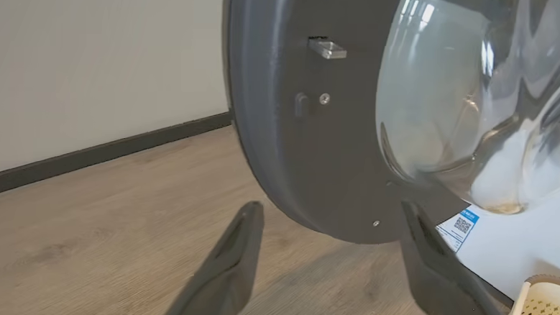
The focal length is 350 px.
**How far does the camera sit from the spot at pixel (329,75)?**
Roughly 0.197 m

**Next: the spot at pixel (103,249) or the spot at pixel (421,16), which is closer to the camera?**
The spot at pixel (421,16)

**How far would I have to move to get from the spot at pixel (103,249) to the spot at pixel (101,254) in a straight line?**
Roughly 0.013 m

